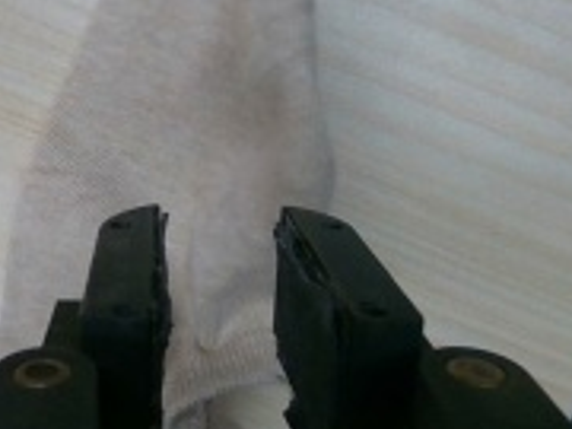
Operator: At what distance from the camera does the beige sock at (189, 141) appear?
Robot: approx. 16.4 centimeters
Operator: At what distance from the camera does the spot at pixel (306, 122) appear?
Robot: approx. 15.8 centimeters
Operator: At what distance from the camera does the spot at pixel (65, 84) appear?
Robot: approx. 16.2 centimeters
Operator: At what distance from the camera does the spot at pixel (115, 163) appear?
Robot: approx. 16.3 centimeters
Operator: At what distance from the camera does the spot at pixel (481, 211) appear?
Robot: approx. 17.8 centimeters
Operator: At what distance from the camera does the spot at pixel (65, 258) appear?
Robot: approx. 16.4 centimeters
